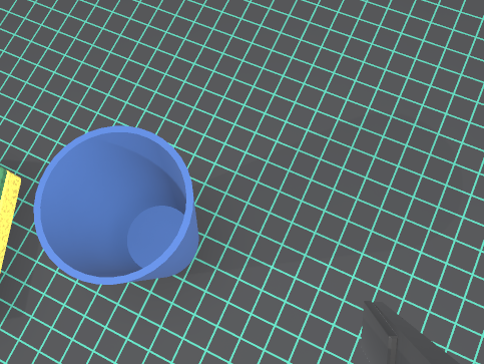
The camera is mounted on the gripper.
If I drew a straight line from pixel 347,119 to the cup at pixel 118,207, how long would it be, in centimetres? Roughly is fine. roughly 16 cm
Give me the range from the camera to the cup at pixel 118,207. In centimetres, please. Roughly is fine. 26 cm.
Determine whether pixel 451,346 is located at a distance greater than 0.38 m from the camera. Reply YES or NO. NO.
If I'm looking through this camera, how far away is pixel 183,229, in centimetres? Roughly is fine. Around 18 cm.
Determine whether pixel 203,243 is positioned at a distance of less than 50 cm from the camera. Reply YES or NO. YES.
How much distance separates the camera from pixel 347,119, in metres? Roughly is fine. Depth: 0.30 m.
